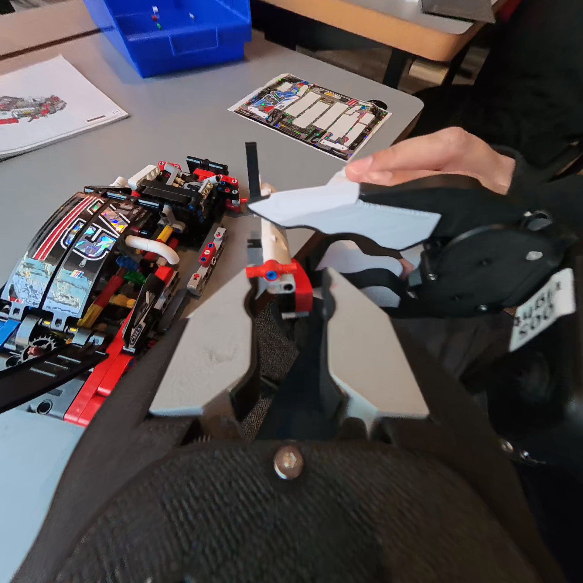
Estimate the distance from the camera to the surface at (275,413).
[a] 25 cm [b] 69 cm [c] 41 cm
c
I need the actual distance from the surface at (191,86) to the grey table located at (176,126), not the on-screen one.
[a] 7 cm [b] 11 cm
b
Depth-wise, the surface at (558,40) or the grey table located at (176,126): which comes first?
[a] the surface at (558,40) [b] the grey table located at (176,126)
b
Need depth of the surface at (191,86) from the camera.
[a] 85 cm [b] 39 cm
b
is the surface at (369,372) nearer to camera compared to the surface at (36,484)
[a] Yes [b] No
a
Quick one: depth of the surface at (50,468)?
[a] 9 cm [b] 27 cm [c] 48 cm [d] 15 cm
d
